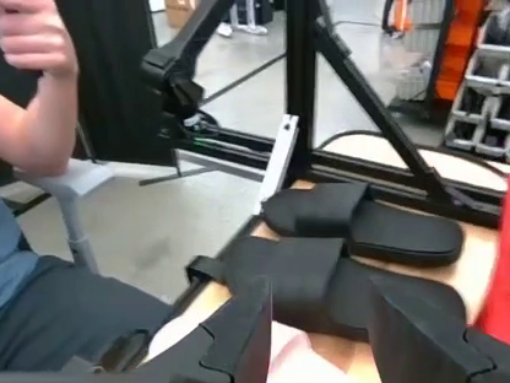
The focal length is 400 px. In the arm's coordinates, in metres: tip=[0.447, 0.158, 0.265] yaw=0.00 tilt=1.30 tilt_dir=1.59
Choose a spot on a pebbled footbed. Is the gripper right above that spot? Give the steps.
Pebbled footbed: at (248, 257)
Going straight down, the gripper lands: below the picture
Offset right in the picture ≈ -0.056 m
Offset up in the picture ≈ 0.275 m
Picture right, in the arm's axes = (cos(yaw), sin(yaw)) = (cos(0.00), sin(0.00)) = (1.000, 0.000)
Picture up, in the arm's axes = (-sin(yaw), cos(yaw)) = (0.000, 1.000)
Move = offset right × picture right + offset up × picture up = -0.056 × (1.000, 0.000) + 0.275 × (0.000, 1.000) = (-0.056, 0.275) m
Goal = tip + move = (0.447, 0.158) + (-0.056, 0.275) = (0.391, 0.433) m
Distance to move = √((-0.056)² + 0.275²) = 0.281 m
Lined up (within 0.02 m)? 0.281 ≥ 0.02, so no
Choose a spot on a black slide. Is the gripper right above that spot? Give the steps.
Black slide: at (401, 237)
Going straight down, the gripper lands: below the picture
Offset right in the picture ≈ 0.127 m
Offset up in the picture ≈ 0.303 m
Picture right, in the arm's axes = (cos(yaw), sin(yaw)) = (cos(0.00), sin(0.00)) = (1.000, 0.000)
Picture up, in the arm's axes = (-sin(yaw), cos(yaw)) = (0.000, 1.000)
Move = offset right × picture right + offset up × picture up = 0.127 × (1.000, 0.000) + 0.303 × (0.000, 1.000) = (0.127, 0.303) m
Goal = tip + move = (0.447, 0.158) + (0.127, 0.303) = (0.574, 0.461) m
Distance to move = √(0.127² + 0.303²) = 0.329 m
Lined up (within 0.02 m)? 0.329 ≥ 0.02, so no
